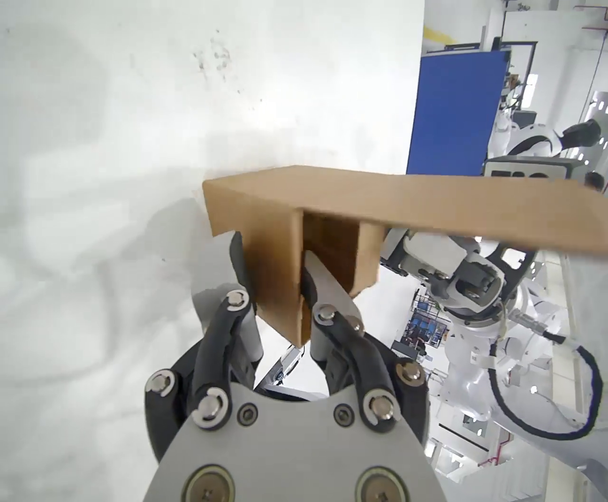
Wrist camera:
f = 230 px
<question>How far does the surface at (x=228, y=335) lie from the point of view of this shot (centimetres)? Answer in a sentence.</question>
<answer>The surface at (x=228, y=335) appears at a camera distance of 7.7 cm.</answer>
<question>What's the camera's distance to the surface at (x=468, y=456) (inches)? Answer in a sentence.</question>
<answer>The distance from the camera to the surface at (x=468, y=456) is 180.7 in.</answer>
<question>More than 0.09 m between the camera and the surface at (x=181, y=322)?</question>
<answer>yes</answer>
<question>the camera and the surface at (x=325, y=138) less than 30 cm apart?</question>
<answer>yes</answer>
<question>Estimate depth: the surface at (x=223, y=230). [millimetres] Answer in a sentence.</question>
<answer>The surface at (x=223, y=230) lies at roughly 137 mm from the camera.</answer>
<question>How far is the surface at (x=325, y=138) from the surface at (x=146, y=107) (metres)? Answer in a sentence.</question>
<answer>The surface at (x=325, y=138) and the surface at (x=146, y=107) are 0.159 m apart.</answer>
